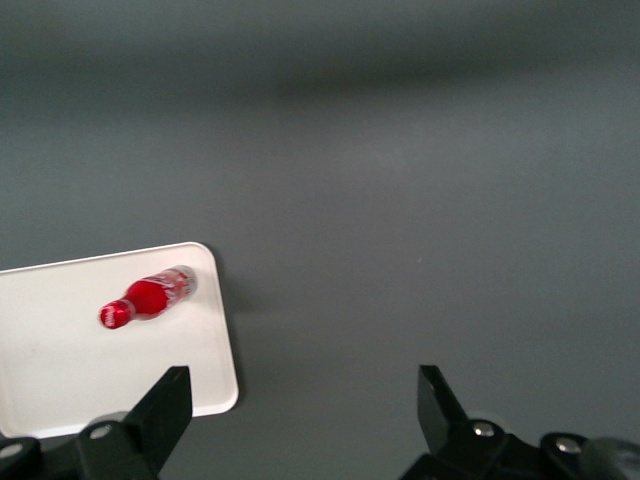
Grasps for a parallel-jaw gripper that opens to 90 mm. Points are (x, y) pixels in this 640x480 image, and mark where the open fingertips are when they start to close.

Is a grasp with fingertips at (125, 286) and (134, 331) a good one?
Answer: Yes

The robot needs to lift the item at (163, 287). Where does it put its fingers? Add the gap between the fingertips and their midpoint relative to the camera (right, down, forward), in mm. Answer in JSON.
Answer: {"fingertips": [[122, 286], [143, 325]], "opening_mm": 50, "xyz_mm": [-217, 75, 433]}

